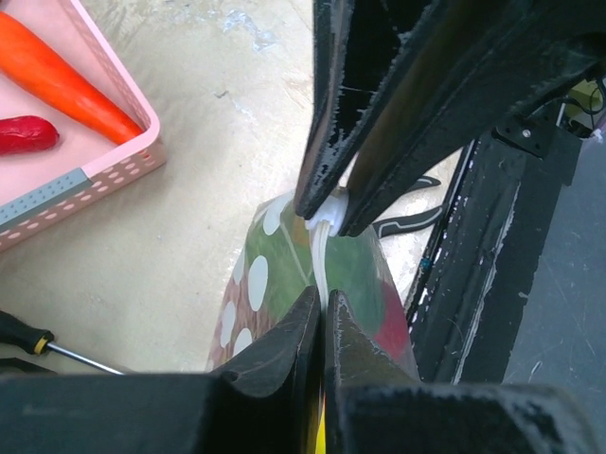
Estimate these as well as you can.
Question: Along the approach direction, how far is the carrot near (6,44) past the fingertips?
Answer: Approximately 0.255 m.

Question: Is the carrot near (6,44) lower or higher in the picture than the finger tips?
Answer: Higher.

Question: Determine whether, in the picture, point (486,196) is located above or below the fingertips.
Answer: Above.

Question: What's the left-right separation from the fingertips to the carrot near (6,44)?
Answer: 0.274 m left.

